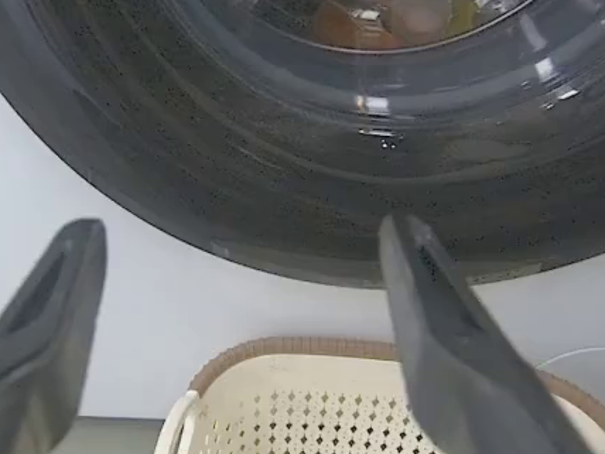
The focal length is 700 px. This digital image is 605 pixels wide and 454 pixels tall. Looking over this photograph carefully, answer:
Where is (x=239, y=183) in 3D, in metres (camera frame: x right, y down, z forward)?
(-0.037, -0.025, 0.398)

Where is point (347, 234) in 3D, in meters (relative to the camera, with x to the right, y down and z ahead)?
(0.026, 0.005, 0.417)

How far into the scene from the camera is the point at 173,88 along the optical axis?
37.3 centimetres

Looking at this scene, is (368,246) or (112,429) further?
(112,429)

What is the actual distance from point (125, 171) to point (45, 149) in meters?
0.07

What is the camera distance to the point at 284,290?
50.0 cm

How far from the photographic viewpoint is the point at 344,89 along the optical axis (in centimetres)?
42.4

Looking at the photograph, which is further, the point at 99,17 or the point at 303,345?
the point at 303,345

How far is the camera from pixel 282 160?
398 millimetres

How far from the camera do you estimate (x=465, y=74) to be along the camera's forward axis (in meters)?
0.43

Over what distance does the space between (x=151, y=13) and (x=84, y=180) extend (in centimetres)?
10.5

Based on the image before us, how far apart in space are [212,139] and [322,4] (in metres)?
0.11

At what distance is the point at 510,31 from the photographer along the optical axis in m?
0.42

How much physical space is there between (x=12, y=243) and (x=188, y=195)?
0.15 m

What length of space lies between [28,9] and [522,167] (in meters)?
0.28

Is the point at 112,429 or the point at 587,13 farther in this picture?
the point at 112,429

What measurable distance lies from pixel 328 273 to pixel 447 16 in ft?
0.57

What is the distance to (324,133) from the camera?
404 millimetres

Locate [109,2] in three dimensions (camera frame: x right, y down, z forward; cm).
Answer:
(-10.0, -11.5, 34.2)

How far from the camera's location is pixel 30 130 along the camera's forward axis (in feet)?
1.34

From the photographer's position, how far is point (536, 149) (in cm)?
40.4
